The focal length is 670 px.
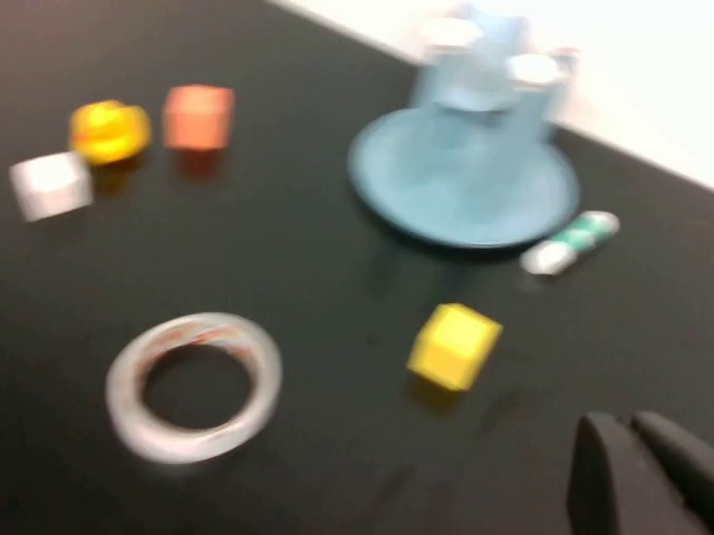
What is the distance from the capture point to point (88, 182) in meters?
0.504

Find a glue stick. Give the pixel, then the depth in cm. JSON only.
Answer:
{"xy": [567, 241], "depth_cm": 51.2}

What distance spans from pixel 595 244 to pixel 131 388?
14.31 inches

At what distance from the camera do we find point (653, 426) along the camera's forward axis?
10.6 cm

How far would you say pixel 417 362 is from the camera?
428 mm

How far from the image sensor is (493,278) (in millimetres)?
497

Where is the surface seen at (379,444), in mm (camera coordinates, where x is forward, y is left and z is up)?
(395, -18, -99)

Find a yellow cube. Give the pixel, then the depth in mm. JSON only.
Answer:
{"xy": [453, 346], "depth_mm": 408}

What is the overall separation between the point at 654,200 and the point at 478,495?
0.336 metres

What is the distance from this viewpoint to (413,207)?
0.532m

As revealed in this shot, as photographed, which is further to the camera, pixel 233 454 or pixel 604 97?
pixel 604 97

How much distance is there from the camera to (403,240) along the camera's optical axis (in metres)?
0.511

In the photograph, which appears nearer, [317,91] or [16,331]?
[16,331]

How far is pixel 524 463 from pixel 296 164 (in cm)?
29.3

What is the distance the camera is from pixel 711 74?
1.833 feet

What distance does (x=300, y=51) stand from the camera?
663 millimetres

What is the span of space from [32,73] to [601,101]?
0.502 m

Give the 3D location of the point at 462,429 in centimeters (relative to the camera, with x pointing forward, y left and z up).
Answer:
(40.9, -6.9, -9.4)
